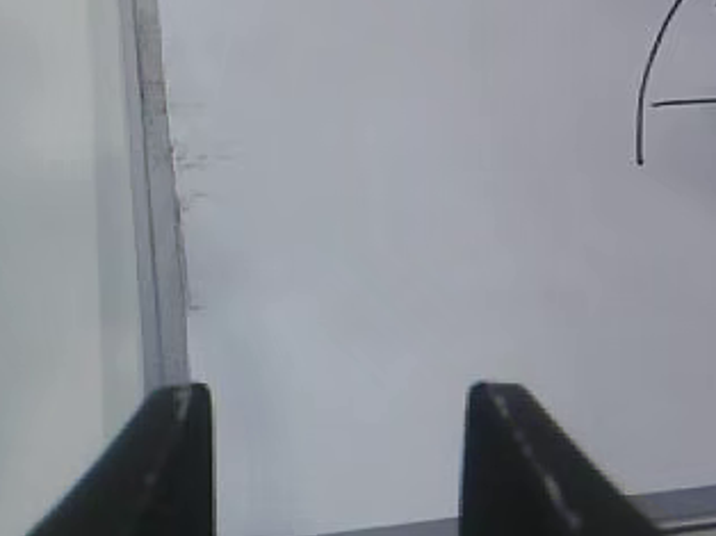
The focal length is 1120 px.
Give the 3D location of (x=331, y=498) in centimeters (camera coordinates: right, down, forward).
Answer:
(-0.9, 7.9, 39.9)

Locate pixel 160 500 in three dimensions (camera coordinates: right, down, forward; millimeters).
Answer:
(-16, 19, 93)

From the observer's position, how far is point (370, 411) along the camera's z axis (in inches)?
16.31

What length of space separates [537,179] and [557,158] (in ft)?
0.046

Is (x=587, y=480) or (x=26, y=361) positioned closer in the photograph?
(x=587, y=480)

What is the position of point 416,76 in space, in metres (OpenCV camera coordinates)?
(0.025, -0.084, 0.485)

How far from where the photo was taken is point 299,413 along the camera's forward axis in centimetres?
41.2

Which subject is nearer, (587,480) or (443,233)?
(587,480)

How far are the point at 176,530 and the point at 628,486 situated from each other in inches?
13.23

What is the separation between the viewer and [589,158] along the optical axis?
0.472 meters

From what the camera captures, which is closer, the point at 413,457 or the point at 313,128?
the point at 413,457

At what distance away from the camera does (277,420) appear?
410mm

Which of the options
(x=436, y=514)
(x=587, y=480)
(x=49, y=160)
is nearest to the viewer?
(x=587, y=480)

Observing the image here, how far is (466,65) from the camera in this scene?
48.9 centimetres

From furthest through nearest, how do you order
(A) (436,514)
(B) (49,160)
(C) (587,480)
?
(B) (49,160), (A) (436,514), (C) (587,480)

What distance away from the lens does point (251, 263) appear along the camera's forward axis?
438 millimetres

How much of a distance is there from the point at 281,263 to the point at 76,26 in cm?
15.0

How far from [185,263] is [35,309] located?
0.059 m

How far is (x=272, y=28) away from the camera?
49.1 cm

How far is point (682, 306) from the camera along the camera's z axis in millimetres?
444

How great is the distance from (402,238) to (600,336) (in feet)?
0.277

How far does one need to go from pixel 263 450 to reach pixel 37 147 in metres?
0.161

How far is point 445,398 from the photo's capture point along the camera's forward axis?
41.9 centimetres
